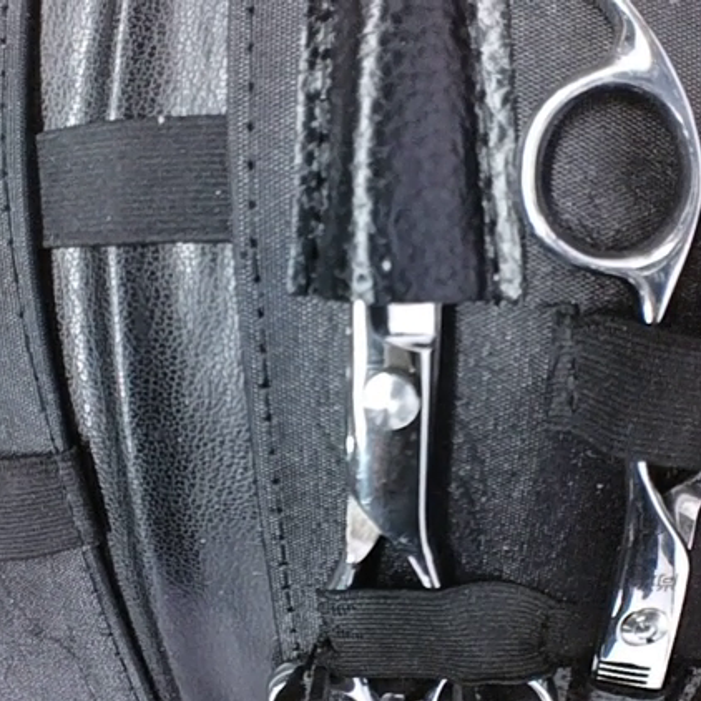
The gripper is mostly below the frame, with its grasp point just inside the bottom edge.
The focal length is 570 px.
Operator: Fingertips to the scissors seen at [632, 656]: how far?
Robot: around 4.3 cm
